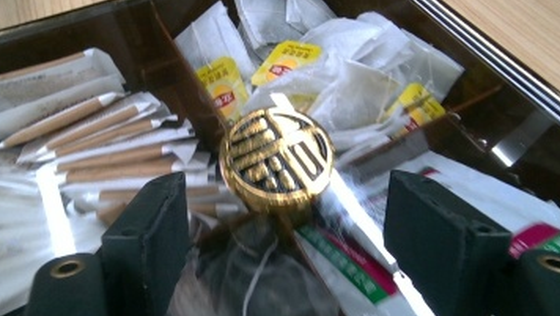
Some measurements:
**Question:** Locate the tray with one point.
**Answer:** (474,52)

**Question:** Where in the image can you see a round gold knob?
**Answer:** (276,161)

**Question:** Who's closer to the camera, the point at (202,191) or the point at (419,154)? Answer in a sentence.
**Answer:** In this photo, of the point at (202,191) and the point at (419,154), the one closer to the camera is the point at (202,191).

